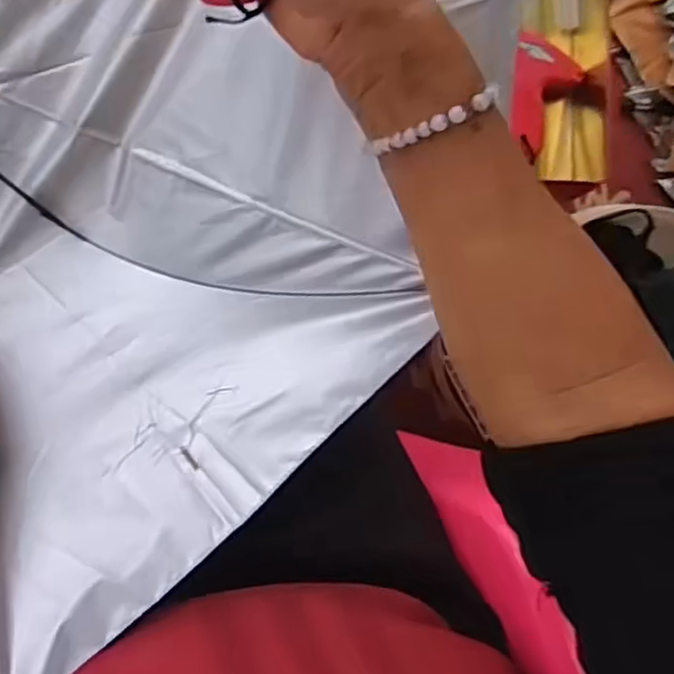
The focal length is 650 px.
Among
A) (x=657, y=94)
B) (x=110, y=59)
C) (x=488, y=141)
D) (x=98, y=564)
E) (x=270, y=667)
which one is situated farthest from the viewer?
(x=657, y=94)

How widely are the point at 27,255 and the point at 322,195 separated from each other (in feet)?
0.70

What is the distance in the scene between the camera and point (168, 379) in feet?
1.30

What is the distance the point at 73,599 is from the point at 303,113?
304 millimetres

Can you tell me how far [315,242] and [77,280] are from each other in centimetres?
17.1

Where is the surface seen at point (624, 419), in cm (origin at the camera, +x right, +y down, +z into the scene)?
(10.7, 3.0, 29.1)

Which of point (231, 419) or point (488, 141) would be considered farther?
point (231, 419)

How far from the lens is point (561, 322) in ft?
0.94

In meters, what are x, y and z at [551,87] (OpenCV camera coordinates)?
(0.183, -0.226, 0.612)

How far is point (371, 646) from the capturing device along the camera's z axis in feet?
1.10

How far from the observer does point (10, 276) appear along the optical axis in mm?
422

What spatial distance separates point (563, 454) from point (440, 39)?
0.20 metres

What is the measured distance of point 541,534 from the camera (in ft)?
1.14

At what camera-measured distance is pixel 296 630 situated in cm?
33.4

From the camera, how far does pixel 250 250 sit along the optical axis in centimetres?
39.5

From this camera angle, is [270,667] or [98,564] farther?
[98,564]

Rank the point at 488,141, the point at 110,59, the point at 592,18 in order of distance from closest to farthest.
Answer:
the point at 488,141
the point at 110,59
the point at 592,18

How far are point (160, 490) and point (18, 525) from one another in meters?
0.10

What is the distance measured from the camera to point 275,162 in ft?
1.26

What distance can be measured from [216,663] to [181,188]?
0.27 m

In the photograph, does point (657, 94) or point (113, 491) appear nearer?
point (113, 491)

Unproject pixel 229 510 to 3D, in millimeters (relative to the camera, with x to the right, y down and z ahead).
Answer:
(-61, 92, 357)

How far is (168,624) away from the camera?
1.106 ft
